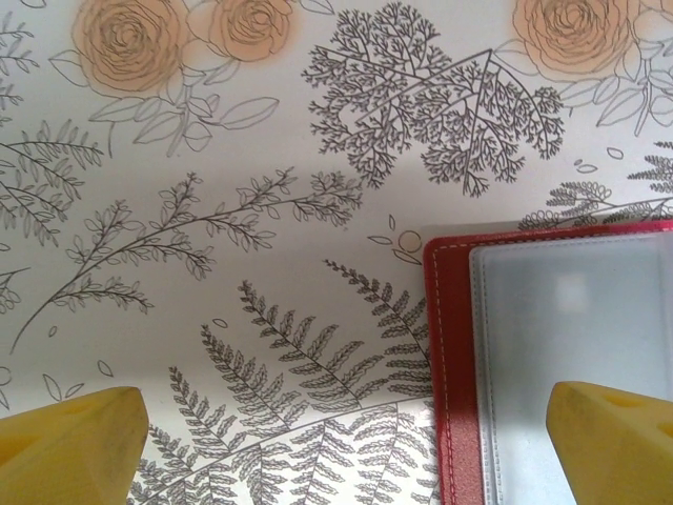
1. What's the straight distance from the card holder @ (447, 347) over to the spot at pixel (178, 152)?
~11.0 cm.
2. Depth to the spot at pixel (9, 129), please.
~13.9 cm.
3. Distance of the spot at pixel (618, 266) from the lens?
~13.0 cm.
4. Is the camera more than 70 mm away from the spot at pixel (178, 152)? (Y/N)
Y.
